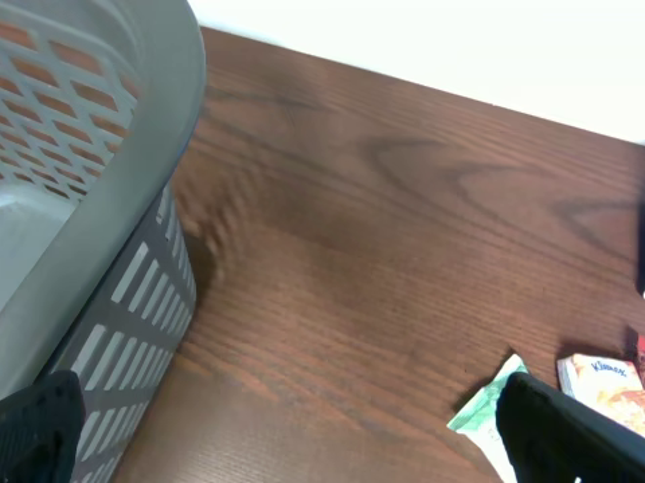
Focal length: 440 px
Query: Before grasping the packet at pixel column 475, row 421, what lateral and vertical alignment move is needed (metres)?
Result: right: 0.147, then down: 0.203
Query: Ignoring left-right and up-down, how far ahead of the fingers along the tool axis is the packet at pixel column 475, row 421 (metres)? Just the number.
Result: 0.172
